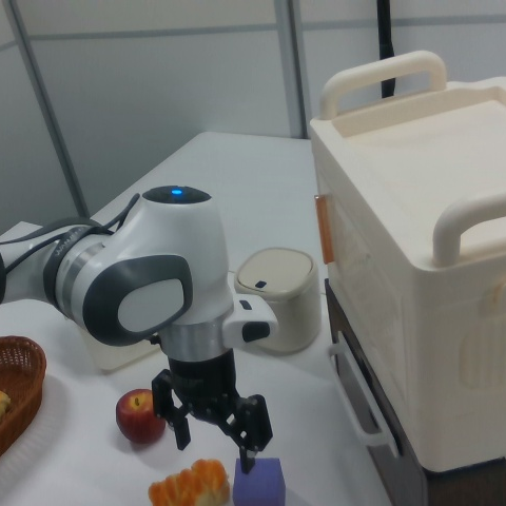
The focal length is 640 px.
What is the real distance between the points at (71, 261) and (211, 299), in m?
0.147
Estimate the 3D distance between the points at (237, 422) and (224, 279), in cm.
18.3
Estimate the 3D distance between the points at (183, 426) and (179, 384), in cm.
11.5
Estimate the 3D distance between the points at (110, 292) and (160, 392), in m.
0.239
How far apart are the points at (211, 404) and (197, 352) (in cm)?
9.4
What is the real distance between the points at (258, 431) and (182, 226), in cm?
25.8
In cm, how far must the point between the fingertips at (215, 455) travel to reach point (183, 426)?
5.2
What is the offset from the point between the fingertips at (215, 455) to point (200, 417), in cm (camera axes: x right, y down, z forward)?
-1.9, -5.5, -3.3
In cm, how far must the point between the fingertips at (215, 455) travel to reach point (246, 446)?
7.2
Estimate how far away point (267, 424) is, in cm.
72.5
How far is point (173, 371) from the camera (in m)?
0.710
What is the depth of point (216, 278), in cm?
64.7
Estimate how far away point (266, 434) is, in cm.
72.9
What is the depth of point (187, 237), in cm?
61.6
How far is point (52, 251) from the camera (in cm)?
64.9
